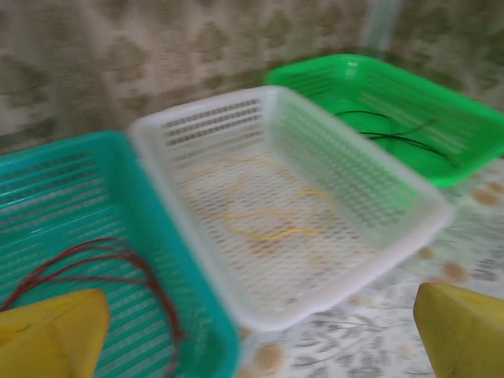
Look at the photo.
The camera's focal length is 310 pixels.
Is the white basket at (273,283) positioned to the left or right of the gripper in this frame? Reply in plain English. Right!
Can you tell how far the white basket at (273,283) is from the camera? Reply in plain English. That's 36.4 centimetres.
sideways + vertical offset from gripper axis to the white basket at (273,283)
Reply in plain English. Go 2.0 centimetres right and 18.7 centimetres down.
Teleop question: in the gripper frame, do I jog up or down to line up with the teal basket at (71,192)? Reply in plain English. The gripper should go down.
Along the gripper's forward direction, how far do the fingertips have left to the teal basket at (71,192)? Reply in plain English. Approx. 30.1 centimetres.
